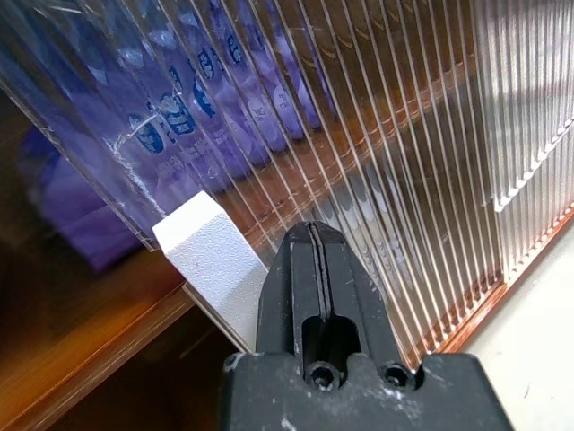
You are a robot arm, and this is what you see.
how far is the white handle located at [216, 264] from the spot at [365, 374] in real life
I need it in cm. 4.7 centimetres
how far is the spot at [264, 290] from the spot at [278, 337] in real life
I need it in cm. 1.7 centimetres
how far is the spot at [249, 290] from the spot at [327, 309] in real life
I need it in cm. 3.1 centimetres
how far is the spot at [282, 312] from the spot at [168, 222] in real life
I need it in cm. 4.8 centimetres
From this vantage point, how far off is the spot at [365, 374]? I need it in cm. 5.9 centimetres
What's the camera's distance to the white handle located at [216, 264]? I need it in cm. 9.1 centimetres
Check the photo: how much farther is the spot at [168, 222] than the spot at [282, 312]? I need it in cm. 3.0 centimetres
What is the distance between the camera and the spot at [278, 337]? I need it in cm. 6.7 centimetres
